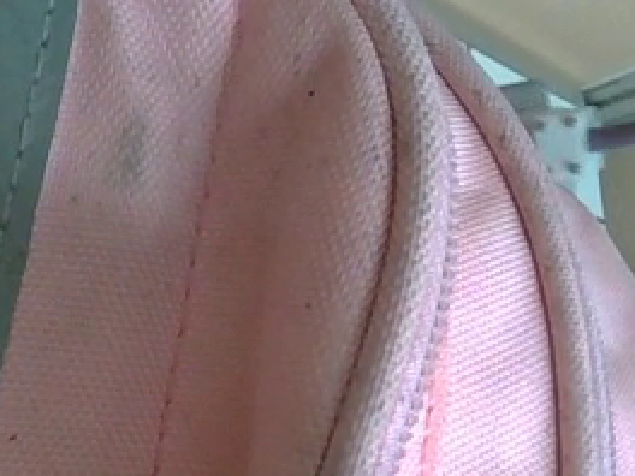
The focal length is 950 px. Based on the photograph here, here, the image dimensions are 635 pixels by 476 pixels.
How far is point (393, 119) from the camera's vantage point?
98 millimetres

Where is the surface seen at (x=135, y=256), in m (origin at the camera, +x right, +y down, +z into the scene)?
(-0.021, 0.002, 0.108)

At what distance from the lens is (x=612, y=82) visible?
2.917ft

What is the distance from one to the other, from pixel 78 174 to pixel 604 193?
843 millimetres

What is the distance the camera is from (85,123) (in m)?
0.108

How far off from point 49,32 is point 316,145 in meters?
0.034

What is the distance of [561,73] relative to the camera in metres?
0.855

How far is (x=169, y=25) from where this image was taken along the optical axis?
4.31 inches

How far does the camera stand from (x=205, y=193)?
110 mm

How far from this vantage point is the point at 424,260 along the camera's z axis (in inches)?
3.66

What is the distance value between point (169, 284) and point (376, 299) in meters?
0.028

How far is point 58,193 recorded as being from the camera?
106 millimetres

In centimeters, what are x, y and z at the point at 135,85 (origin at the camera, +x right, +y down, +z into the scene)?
(-2.1, -1.7, 10.9)

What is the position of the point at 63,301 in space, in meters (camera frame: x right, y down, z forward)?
(-0.028, 0.007, 0.105)

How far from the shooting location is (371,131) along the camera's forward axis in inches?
3.77

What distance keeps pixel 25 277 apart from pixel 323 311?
3.5 cm
